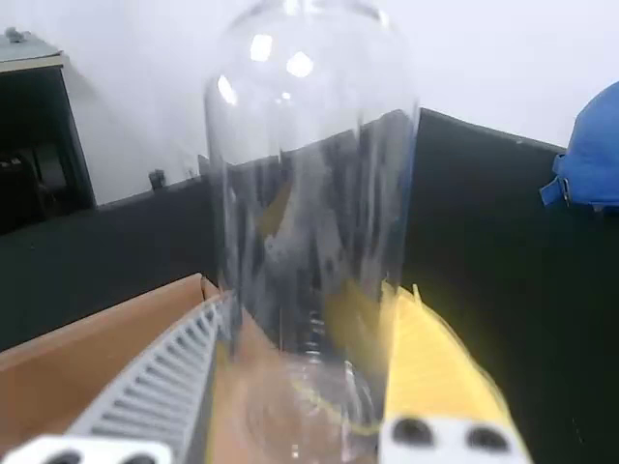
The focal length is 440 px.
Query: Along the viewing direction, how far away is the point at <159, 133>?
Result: The point at <159, 133> sits about 71.0 inches away.
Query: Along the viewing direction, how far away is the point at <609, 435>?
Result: The point at <609, 435> sits about 9.6 inches away.
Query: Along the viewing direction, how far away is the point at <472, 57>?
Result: The point at <472, 57> sits about 25.1 inches away.
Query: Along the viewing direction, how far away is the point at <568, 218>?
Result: The point at <568, 218> sits about 18.8 inches away.
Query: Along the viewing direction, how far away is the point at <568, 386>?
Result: The point at <568, 386> sits about 10.9 inches away.
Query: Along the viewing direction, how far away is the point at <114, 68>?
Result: The point at <114, 68> sits about 67.2 inches away.
